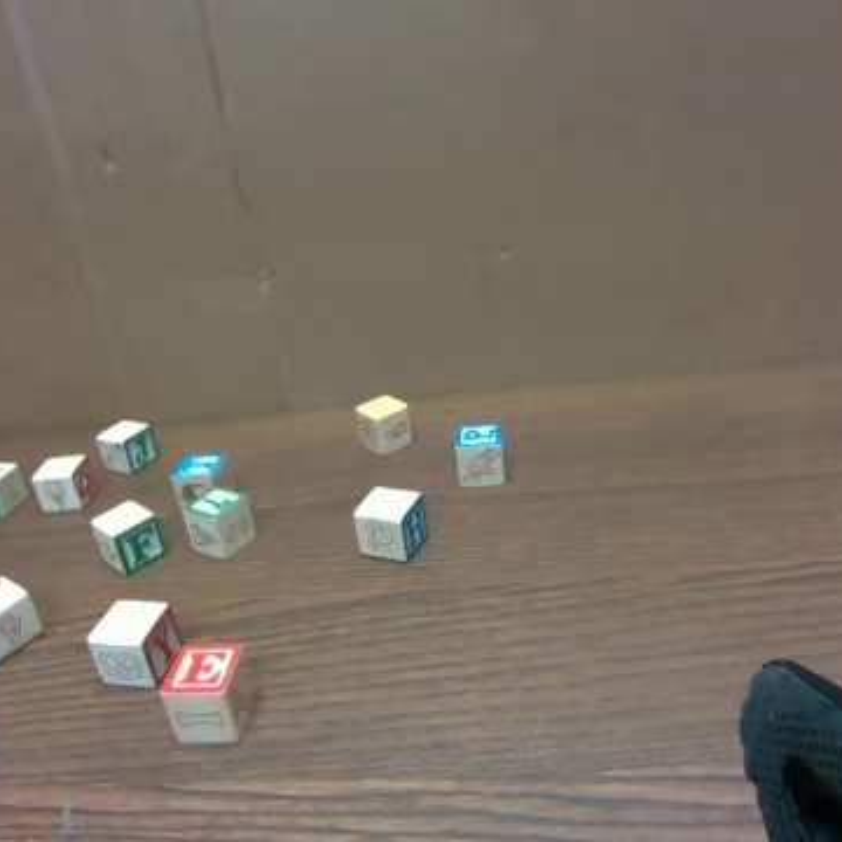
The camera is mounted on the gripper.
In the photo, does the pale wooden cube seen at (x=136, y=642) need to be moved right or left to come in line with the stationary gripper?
right
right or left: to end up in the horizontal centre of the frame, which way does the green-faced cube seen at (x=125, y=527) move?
right
